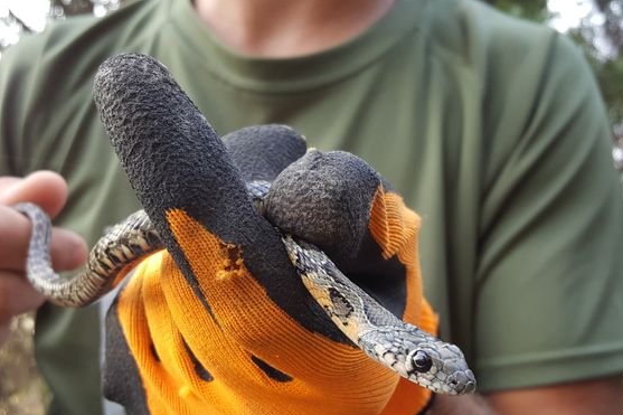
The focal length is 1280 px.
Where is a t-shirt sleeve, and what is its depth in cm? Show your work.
Location: (558, 238)
Endpoints: (548, 44), (565, 379)
Apparent size = sqrt((565 - 548)^2 + (379 - 44)^2) = 335 px
Physical size: about 18.6 cm
Depth = focal length * physical size / apparent size = 1280 * 18.6 / 335 = 71.1 cm
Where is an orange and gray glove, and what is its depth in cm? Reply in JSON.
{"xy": [246, 286], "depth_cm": 40.9}
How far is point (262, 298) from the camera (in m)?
0.412
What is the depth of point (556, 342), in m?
0.687
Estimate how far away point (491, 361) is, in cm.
70.4
